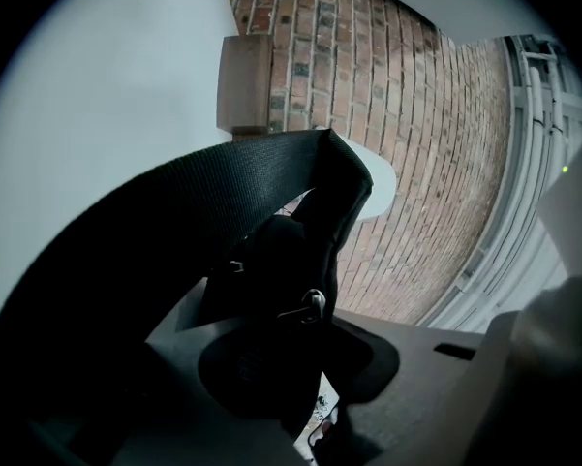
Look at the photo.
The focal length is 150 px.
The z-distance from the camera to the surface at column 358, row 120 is 34 centimetres.
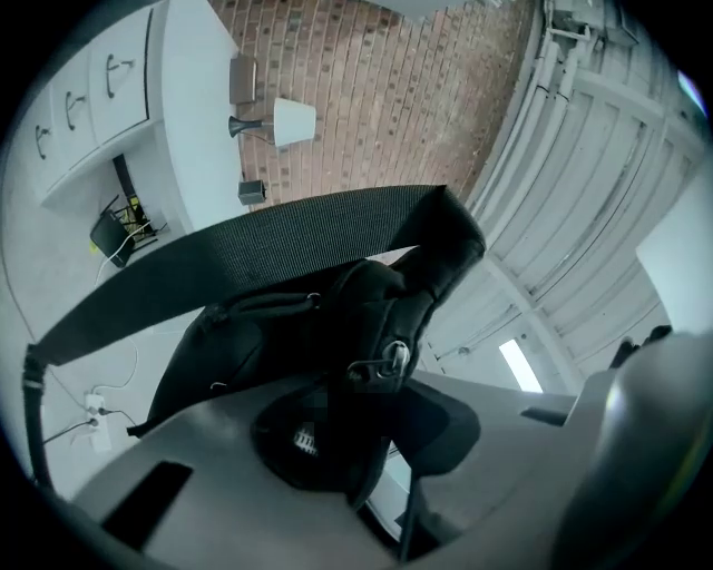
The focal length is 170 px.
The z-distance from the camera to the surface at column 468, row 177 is 117 centimetres.
